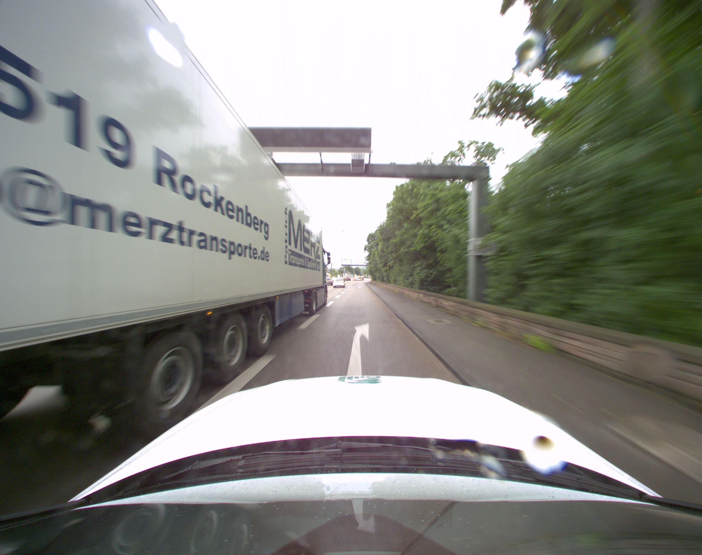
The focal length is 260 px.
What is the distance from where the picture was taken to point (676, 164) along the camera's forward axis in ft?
12.3

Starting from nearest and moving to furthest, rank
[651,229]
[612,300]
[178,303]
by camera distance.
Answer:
[178,303], [651,229], [612,300]

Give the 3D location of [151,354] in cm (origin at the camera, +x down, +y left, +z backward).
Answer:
(64, 167, -215)

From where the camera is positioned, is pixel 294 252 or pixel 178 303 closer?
pixel 178 303

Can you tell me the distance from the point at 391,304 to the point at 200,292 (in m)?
11.2

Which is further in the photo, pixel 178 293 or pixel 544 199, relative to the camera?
pixel 544 199

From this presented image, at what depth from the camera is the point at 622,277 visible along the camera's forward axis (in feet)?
13.1

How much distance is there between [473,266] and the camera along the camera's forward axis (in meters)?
10.5

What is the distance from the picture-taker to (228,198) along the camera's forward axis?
375cm

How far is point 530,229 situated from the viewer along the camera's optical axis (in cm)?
639

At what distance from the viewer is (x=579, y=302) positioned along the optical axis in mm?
5449

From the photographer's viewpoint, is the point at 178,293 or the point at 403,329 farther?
the point at 403,329

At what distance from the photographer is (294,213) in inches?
297

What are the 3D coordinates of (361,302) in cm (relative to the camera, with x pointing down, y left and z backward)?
(157, -32, -1556)

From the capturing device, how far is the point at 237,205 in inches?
157

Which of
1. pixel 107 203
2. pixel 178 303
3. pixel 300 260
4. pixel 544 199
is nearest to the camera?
pixel 107 203

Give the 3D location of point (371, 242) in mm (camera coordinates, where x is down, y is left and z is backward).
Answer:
(-7438, -3527, -60174)

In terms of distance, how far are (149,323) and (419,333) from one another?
19.0ft

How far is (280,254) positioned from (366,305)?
839 centimetres

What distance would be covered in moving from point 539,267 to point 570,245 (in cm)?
117

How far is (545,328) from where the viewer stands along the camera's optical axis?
4982 mm

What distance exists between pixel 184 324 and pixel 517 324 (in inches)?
247

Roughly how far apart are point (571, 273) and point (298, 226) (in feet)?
22.7
